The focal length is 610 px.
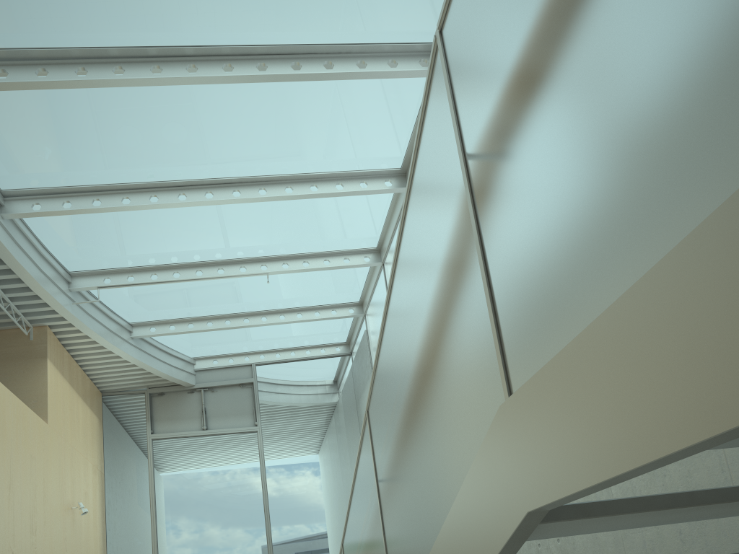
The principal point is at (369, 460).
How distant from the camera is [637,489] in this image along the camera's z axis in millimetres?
3440

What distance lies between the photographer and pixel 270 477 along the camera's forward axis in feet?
37.4

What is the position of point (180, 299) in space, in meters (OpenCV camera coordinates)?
(-2.88, -2.47, 9.37)

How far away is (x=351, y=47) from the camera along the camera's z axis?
5.52 metres

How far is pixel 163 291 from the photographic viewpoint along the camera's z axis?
907 centimetres

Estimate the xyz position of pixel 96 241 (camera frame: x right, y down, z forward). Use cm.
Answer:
(-337, -271, 757)

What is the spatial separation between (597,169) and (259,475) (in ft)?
35.2

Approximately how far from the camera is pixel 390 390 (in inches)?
95.2

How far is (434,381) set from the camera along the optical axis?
1855 millimetres

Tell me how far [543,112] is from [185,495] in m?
10.7

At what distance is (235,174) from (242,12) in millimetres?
1980

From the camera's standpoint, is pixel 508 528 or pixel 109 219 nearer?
pixel 508 528

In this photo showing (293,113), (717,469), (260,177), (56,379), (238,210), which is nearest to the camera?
(717,469)

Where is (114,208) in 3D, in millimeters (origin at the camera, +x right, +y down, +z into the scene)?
(-2780, -2751, 6681)

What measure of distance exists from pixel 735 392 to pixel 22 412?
7.94 meters

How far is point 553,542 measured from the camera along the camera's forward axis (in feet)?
14.7

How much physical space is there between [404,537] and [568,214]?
5.11ft

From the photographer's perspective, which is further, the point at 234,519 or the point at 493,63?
the point at 234,519

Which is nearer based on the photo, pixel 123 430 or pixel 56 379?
pixel 56 379

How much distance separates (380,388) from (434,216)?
0.97 m

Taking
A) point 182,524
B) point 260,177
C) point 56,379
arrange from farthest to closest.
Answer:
point 182,524
point 56,379
point 260,177

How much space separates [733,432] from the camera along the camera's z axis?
28.3 inches

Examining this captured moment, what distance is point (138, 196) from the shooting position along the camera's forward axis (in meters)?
6.77
